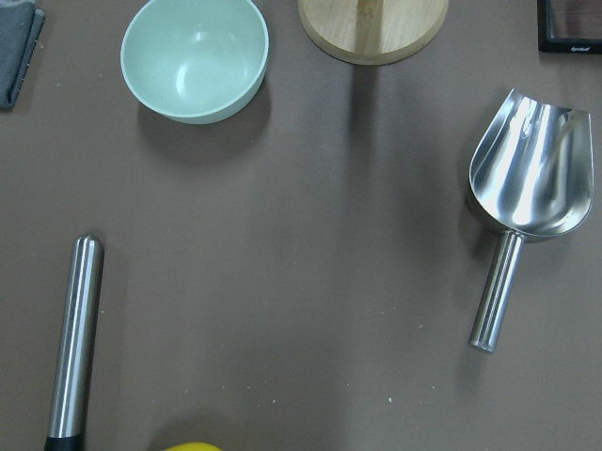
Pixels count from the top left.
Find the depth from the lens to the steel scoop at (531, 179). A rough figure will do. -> 36 cm.
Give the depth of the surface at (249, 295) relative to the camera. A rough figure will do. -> 39 cm.
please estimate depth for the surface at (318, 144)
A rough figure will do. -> 41 cm.
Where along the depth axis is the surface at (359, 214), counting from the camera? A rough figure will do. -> 40 cm.
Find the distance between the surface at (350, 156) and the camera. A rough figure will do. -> 41 cm.
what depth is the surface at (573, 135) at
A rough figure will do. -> 37 cm.
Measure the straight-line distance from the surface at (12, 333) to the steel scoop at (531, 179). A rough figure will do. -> 48 cm.
